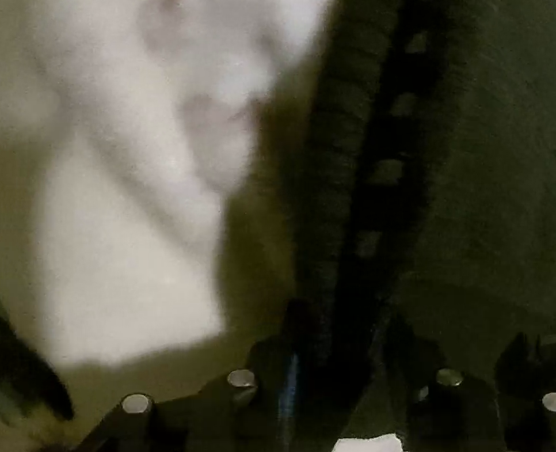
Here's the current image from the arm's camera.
[request] Find the distance between point (465, 212) and point (166, 424).
A. 5.0 inches B. 2.4 inches
[reply] A
[request] Quick one: depth of point (465, 212)?
A. 5.0 inches B. 2.3 inches
[reply] A
[request] Quick one: depth of point (467, 297)?
A. 3.1 inches B. 5.4 inches C. 9.4 inches
[reply] B
[request] What's the distance between point (506, 370) and point (79, 78)?
A. 9.1 inches B. 17.7 inches C. 34.5 inches
[reply] A
[request] Estimate the true distance between point (242, 399) and point (472, 310).
A. 4.6 inches B. 8.7 inches
[reply] A
[request] Estimate the distance between the camera and point (166, 424).
A. 1.1 inches B. 2.8 inches C. 1.7 inches
[reply] B
